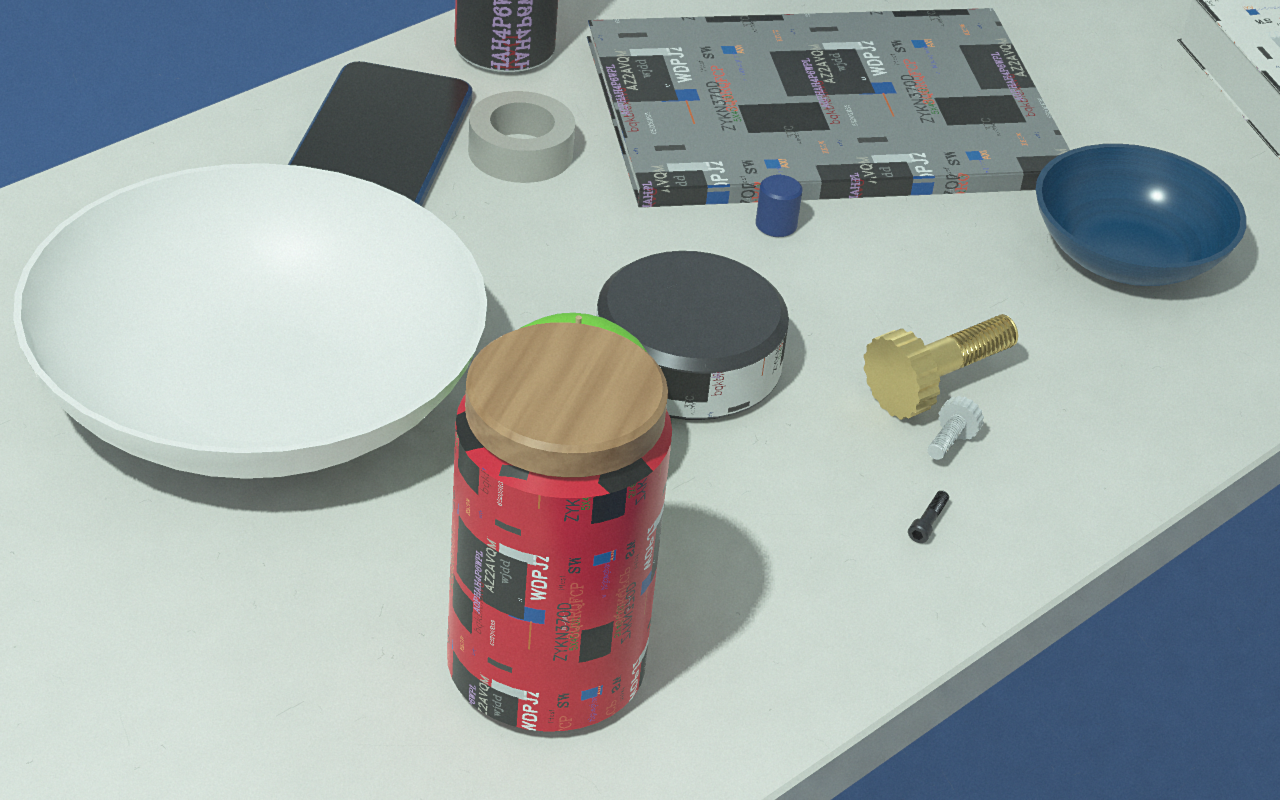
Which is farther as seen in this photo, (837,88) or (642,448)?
(837,88)

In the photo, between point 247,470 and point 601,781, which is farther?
point 247,470

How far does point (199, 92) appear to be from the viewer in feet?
8.630

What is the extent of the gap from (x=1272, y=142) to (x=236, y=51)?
1637 millimetres

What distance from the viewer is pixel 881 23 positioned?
4.331 feet

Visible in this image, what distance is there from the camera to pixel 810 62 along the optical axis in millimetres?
1285

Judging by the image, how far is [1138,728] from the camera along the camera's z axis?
79.76 inches

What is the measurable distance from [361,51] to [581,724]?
48.5 centimetres

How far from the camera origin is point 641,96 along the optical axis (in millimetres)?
1247

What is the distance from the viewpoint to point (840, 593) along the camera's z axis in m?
0.999

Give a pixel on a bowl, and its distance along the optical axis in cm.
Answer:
(250, 318), 109.7 cm

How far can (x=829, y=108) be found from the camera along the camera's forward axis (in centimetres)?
125.2

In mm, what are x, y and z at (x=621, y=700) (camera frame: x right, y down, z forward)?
(-7, 114, 929)

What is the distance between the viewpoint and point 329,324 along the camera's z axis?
109.7 cm

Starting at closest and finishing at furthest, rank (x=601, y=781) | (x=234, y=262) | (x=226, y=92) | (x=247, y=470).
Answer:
(x=601, y=781) < (x=247, y=470) < (x=234, y=262) < (x=226, y=92)

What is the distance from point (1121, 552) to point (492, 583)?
296 mm

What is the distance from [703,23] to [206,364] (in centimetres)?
37.3

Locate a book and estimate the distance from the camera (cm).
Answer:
(822,105), 125.4 cm

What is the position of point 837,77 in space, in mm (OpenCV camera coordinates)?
(103, -168, 1275)
